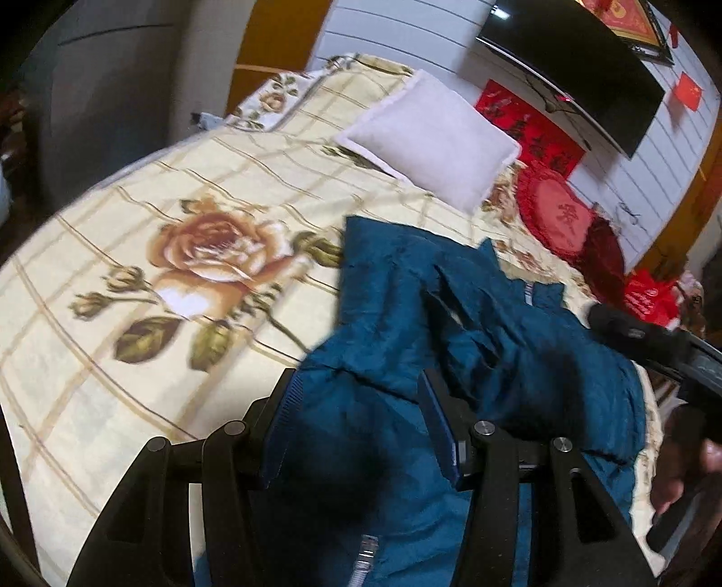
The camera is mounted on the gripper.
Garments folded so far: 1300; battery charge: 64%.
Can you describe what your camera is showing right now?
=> I see a blue jacket spread on a cream cover with a rose print, with a pale pillow and red cushions behind it, a dark screen on the white wall, and my black gripper fingers in front.
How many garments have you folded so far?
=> 1300 garments.
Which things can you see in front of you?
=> A blue jacket, a rose-print cover, a pale pillow, red cushions, a wall-mounted screen and red wall decorations.
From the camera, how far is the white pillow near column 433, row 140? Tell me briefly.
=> Roughly 56.1 centimetres from the viewpoint.
